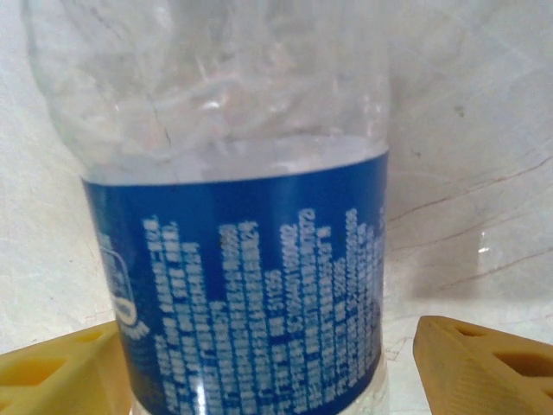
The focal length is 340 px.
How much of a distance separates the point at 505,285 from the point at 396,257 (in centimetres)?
3.1

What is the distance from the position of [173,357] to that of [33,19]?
0.100 metres

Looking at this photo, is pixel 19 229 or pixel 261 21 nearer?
pixel 261 21

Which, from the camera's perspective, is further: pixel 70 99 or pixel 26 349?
pixel 70 99

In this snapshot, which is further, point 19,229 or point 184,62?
point 19,229

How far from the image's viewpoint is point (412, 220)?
94 mm

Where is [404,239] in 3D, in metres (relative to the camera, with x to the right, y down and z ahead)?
(0.038, 0.009, 0.097)

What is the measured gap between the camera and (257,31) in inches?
3.26

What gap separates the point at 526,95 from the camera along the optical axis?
7.8cm

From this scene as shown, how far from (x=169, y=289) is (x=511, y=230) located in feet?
0.291

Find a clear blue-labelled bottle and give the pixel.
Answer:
(246,260)

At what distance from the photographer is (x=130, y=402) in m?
0.085

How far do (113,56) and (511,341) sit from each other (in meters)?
0.120

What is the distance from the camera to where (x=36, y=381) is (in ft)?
0.235

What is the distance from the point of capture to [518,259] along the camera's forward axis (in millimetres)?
93

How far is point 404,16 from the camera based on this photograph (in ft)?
0.254

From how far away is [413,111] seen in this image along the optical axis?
84mm

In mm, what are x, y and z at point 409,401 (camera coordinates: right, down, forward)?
(48, 68, 118)
